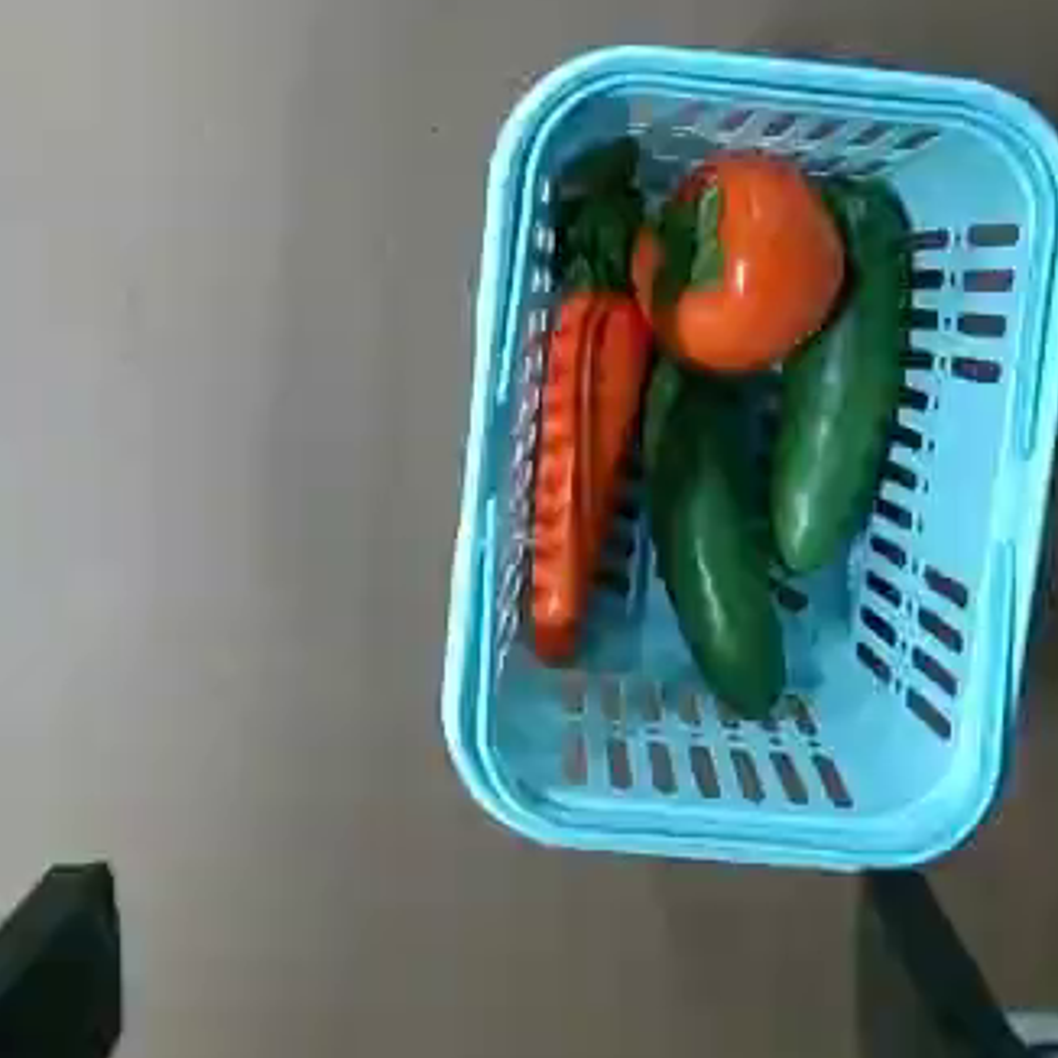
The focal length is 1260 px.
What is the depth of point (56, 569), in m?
0.58
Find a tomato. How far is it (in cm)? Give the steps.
Pixel: (741, 264)
Edges: (662, 344), (815, 190)
Apparent size = √((815 − 662)² + (344 − 190)²) = 217 px
Actual size ≈ 8.5 cm
Distance = focal length × actual size / apparent size = 1260 × 8.5 / 217 = 49.4 cm
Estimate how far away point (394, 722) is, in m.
0.59
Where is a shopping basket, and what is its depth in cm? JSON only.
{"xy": [997, 598], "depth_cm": 44.3}
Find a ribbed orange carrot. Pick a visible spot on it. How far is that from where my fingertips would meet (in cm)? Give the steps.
Where the fingertips would meet: pixel (496, 880), depth ≈ 15.6 cm
Ribbed orange carrot: pixel (569, 472), depth ≈ 53.8 cm
Ahead = object depth − fingertip depth = 53.8 − 15.6 = 38.2 cm
Right of the fingertips ≈ 1.0 cm
Down from the fingertips ≈ -4.1 cm
Distance = √(ahead² + right² + down²) = √(38.2² + 1.0² + (-4.1)²) = 38.4 cm
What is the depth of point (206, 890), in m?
0.60
